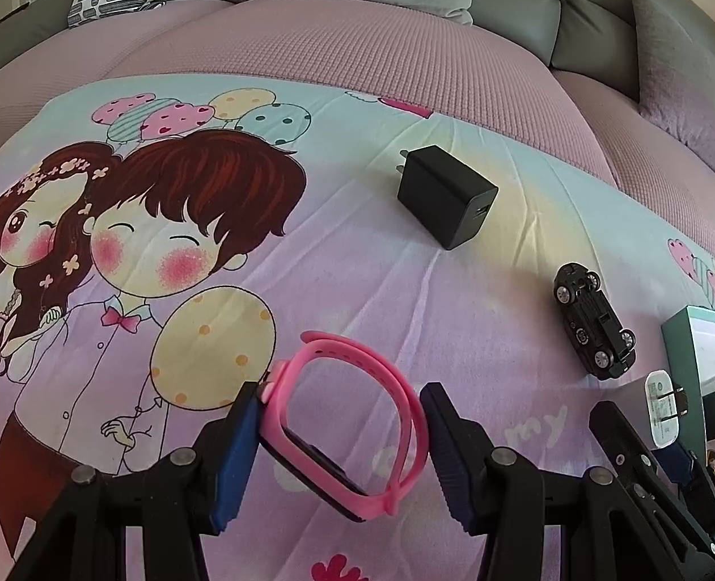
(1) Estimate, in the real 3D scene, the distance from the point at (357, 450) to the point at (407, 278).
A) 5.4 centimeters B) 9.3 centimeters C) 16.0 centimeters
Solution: B
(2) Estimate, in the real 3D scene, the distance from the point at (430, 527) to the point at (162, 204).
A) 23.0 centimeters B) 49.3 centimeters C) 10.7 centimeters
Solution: A
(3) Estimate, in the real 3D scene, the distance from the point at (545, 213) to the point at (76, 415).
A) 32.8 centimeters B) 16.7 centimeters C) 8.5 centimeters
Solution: A
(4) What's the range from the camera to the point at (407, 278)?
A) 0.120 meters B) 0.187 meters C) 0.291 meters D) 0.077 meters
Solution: B
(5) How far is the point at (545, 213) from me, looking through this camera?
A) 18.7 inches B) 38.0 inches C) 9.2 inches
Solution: C
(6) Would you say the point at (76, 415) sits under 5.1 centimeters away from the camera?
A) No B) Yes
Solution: A
